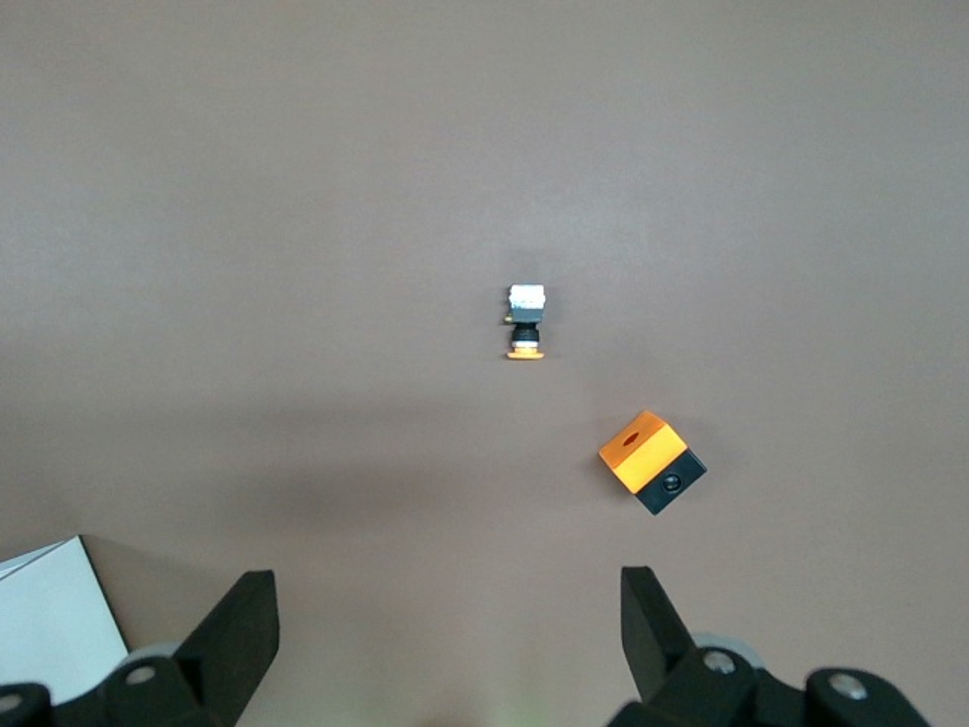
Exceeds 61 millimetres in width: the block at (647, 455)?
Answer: Yep.
